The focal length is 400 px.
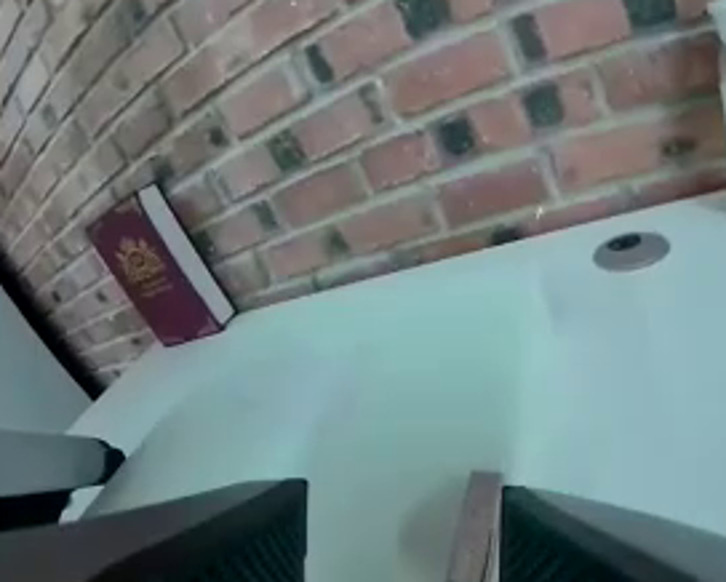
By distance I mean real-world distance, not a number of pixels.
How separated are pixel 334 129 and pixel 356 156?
0.03m

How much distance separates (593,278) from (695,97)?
188 mm

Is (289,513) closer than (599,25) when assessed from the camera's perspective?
Yes

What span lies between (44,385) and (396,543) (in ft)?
2.98

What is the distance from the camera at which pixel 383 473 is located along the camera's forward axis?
21.5cm

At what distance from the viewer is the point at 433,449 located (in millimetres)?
212

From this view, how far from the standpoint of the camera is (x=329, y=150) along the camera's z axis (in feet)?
1.31

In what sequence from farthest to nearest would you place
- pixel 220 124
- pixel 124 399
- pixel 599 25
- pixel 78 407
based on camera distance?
pixel 78 407
pixel 124 399
pixel 220 124
pixel 599 25

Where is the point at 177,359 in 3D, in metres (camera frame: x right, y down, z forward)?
(-0.265, 0.096, 0.551)

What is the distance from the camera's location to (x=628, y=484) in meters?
0.14

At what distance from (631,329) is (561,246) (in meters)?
0.13

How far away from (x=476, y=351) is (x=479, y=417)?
0.195 ft

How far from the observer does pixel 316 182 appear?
0.43 m

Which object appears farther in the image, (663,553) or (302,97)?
(302,97)

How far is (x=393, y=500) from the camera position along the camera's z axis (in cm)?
19.5

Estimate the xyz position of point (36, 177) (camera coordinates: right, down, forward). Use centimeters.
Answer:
(-57.2, -19.3, 59.6)

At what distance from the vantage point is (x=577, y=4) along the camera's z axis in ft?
0.82

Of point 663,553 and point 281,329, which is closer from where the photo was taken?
point 663,553

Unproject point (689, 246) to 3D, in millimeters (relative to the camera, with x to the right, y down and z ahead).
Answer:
(232, -31, 233)

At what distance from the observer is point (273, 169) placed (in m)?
0.43

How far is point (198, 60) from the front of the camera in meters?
0.39

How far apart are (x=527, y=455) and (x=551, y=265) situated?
0.579 feet

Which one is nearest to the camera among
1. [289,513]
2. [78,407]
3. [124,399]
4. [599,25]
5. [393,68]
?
[289,513]
